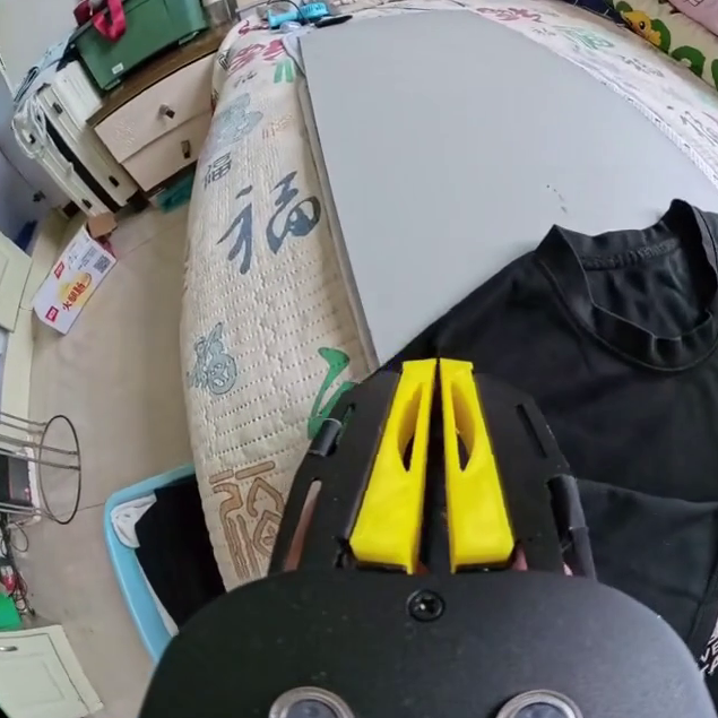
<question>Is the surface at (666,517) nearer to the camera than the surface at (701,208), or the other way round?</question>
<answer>the surface at (666,517)</answer>
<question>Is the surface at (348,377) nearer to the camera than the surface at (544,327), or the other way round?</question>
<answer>the surface at (544,327)</answer>
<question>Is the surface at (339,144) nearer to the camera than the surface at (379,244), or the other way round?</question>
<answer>the surface at (379,244)</answer>
